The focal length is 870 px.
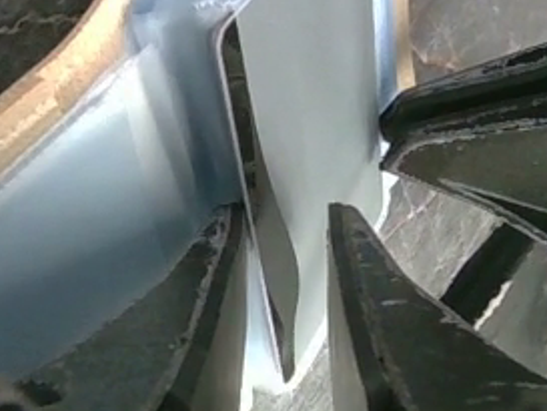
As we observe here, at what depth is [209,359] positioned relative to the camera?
8.9 centimetres

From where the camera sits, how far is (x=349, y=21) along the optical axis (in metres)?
0.17

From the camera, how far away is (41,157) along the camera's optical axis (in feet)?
0.38

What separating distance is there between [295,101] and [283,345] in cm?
5.1

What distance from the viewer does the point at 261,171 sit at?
0.15 metres

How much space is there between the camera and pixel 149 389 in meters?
0.08

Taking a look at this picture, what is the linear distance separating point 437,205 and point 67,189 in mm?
159

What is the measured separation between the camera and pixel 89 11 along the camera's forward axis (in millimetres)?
123

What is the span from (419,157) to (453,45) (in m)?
0.07

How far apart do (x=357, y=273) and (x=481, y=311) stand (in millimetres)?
223

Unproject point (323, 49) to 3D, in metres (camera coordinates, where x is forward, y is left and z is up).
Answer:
(0.158, -0.009, 0.029)

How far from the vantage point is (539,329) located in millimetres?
381

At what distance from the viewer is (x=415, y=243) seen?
0.829 ft

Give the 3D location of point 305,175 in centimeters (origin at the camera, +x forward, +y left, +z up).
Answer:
(16.5, -0.6, 0.6)

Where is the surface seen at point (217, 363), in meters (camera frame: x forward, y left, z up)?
(0.085, 0.005, -0.015)

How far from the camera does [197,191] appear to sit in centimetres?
14.2
